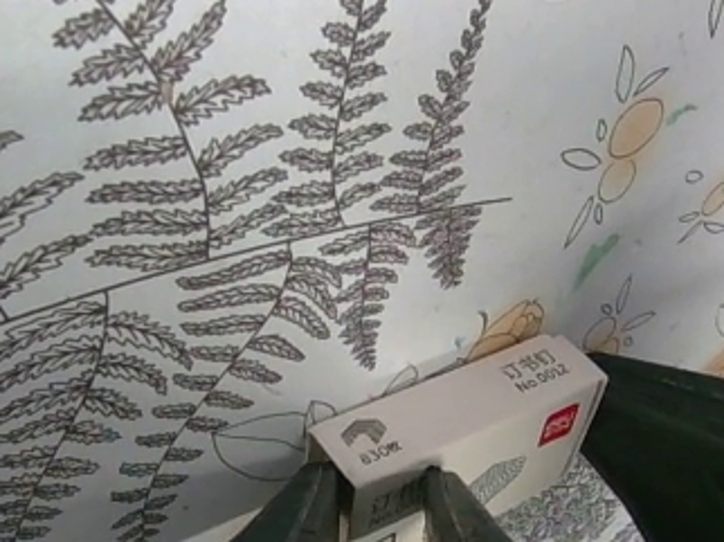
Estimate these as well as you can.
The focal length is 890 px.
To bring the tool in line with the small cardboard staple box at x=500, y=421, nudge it right.
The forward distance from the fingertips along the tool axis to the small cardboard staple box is 0.4 in.
